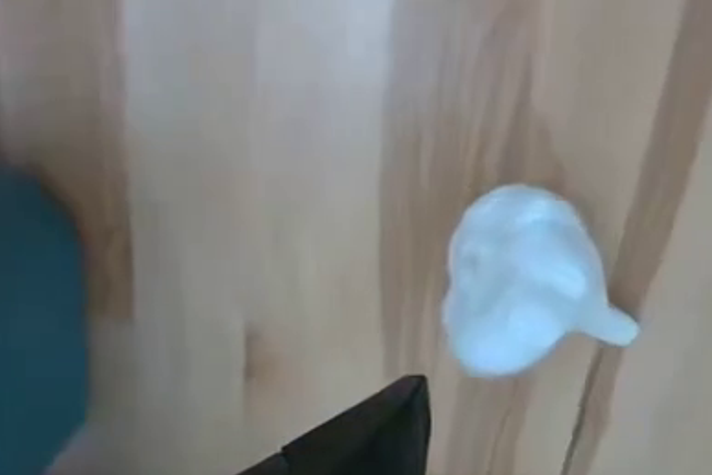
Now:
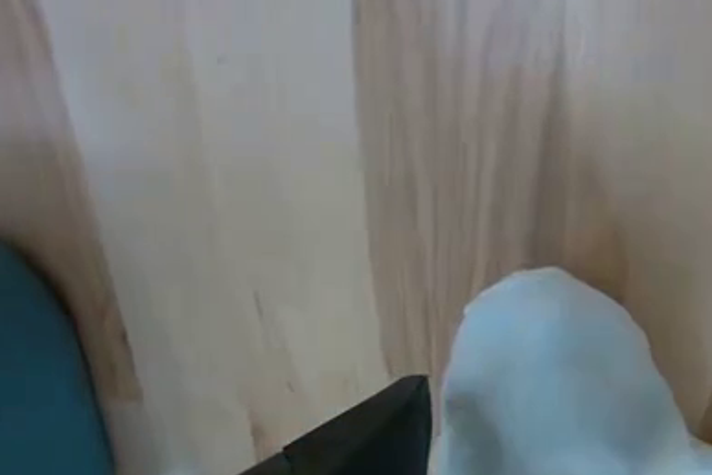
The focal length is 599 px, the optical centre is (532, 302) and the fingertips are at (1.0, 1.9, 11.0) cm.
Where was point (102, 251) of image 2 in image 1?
[127, 179]
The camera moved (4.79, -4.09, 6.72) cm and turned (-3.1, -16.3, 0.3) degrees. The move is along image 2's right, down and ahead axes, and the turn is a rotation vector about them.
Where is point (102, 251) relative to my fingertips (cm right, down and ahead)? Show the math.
In image 1: (127, 179)
Lens distortion: small
With the camera's turn undone = (127, 179) rotated by (3.1, 16.3, -0.3) degrees = (337, 165)
Parallax in x = 337 - 102 = 235 px
Pixels from centre = 337 - 532 = -195 px
Depth = (focal length * move right - pixels from centre * move ahead) / parallax = (599 * 4.79 - (-195) * 6.72) / 235 = (2869.21 - (-1310.4)) / 235 = 4179.61 / 235 = 17.8 cm
Right of the camera ≈ -13.0 cm
Down from the camera ≈ -1.5 cm
From the fingertips = (right, down, depth) - fingertips = (-13.0, -1.5, 17.8) - (1.0, 1.9, 11.0) = (-14.0, -3.4, 6.8) cm
Would the fingertips close on that exact spot? no
